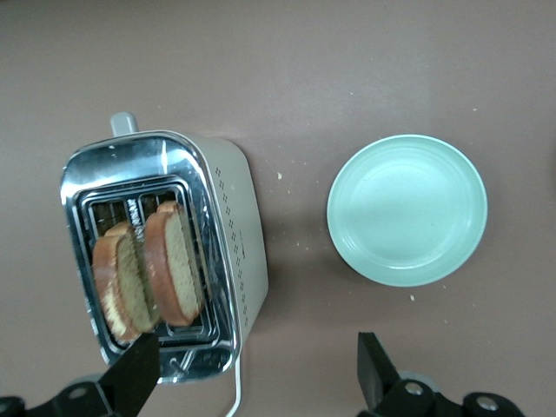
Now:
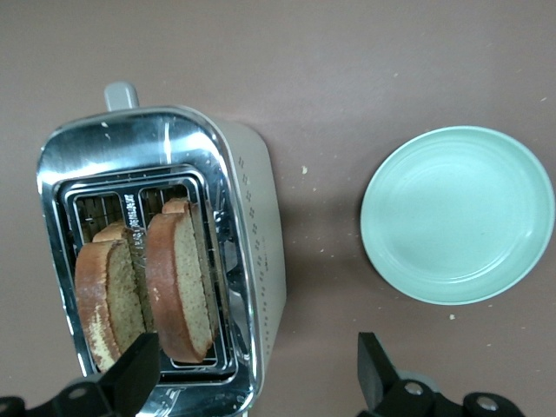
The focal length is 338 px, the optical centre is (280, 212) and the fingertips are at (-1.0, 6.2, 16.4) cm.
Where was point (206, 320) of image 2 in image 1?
[193, 294]
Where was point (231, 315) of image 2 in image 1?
[213, 292]
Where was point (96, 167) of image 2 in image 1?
[106, 179]
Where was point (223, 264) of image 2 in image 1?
[206, 251]
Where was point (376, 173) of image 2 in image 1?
[338, 175]
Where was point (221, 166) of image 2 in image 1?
[200, 175]
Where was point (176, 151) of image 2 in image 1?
[166, 165]
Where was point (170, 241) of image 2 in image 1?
[162, 232]
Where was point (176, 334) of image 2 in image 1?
[169, 302]
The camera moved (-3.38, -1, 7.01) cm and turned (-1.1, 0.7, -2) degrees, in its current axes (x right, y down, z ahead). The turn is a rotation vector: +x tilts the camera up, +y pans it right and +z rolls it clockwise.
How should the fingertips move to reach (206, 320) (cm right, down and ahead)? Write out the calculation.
In image 1: (193, 294)
Lens distortion: small
Corrected for the turn = (193, 294) rotated by (1.1, -0.7, 2) degrees = (186, 284)
Parallax in y = 284 - 320 = -36 px
Pixels from centre = 284 - 212 = 72 px
Depth = (focal length * move down - pixels from centre * move ahead) / parallax = (338 * (-1) - 72 * 7.01) / (-36) = (-338 - 504.72) / (-36) = -842.72 / (-36) = 23.4 cm
Right of the camera = (x - centre x) * depth / focal length = (206 - 280) * 23.4 / 338 = -5.1 cm
Down from the camera = (y - centre y) * depth / focal length = (320 - 212) * 23.4 / 338 = 7.5 cm
From the fingertips = (right, down, depth) - fingertips = (-5.1, 7.5, 23.4) - (-1.0, 6.2, 16.4) = (-4.1, 1.3, 7.0) cm
Between the fingers? no
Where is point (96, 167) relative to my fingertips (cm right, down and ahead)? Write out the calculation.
In image 1: (106, 179)
Lens distortion: small
Corrected for the turn = (106, 179) rotated by (1.1, -0.7, 2) degrees = (102, 166)
Parallax in x = 102 - 96 = 6 px, too small to triangulate
Depth by eye ≈ 23.6 cm
Right of the camera ≈ -13.0 cm
Down from the camera ≈ -3.2 cm
From the fingertips = (right, down, depth) - fingertips = (-13.0, -3.2, 23.6) - (-1.0, 6.2, 16.4) = (-12.0, -9.4, 7.2) cm
Between the fingers? no
